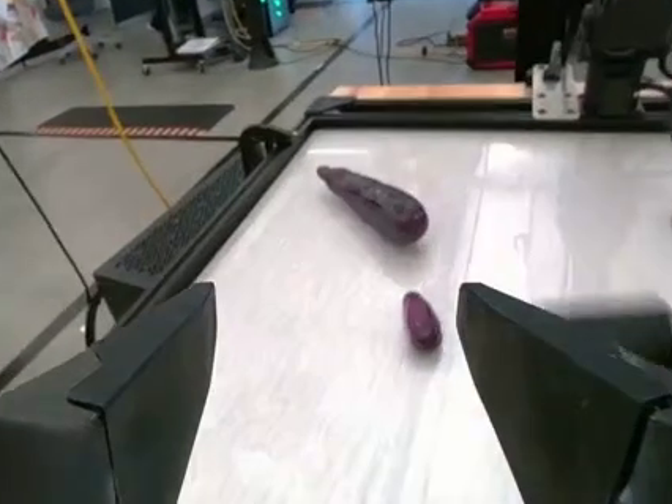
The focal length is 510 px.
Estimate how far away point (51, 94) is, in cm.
443.9
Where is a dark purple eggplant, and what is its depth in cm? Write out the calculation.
Location: (388, 209)
Edge pixels: (360, 217), (381, 184)
Size in pixels = √((381 − 360)² + (217 − 184)²) = 39 px
Actual size ≈ 3.7 cm
Distance from the camera = focal length × actual size ÷ size in pixels = 510 × 3.7 ÷ 39 = 48.4 cm
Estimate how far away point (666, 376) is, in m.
0.066
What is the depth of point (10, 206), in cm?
271.3
